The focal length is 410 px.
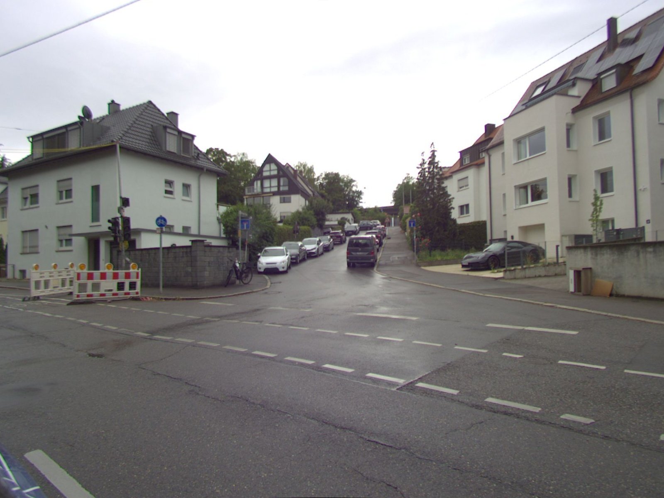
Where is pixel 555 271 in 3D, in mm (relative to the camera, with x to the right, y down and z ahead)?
(9475, 923, 17712)

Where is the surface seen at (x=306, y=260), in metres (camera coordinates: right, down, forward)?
(-2.01, 0.92, 32.83)

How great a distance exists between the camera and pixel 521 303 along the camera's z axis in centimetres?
1097

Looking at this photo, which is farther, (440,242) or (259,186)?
(259,186)

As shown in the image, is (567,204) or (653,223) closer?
(653,223)

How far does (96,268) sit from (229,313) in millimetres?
17620

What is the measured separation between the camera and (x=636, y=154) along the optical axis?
70.5 feet

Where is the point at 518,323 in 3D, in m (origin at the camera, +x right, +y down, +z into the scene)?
(3.59, 1.41, 8.04)

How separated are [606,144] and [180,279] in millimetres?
23272

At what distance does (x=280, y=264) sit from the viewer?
77.9ft

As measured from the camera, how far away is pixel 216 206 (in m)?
30.4

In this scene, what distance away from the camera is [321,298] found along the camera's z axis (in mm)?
13833

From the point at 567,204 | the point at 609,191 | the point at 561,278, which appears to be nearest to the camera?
the point at 561,278

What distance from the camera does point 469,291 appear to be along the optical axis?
14.6 metres

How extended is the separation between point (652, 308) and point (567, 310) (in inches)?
85.8

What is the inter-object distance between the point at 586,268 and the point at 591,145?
47.3 feet

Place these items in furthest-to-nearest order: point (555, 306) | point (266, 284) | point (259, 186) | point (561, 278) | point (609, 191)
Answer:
point (259, 186), point (609, 191), point (266, 284), point (561, 278), point (555, 306)

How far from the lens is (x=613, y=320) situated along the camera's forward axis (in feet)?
26.8

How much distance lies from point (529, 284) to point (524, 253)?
372 centimetres

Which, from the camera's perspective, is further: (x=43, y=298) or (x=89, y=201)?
(x=89, y=201)

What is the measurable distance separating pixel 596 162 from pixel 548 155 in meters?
2.54

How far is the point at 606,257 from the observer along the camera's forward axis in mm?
12286

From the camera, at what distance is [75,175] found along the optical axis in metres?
25.5
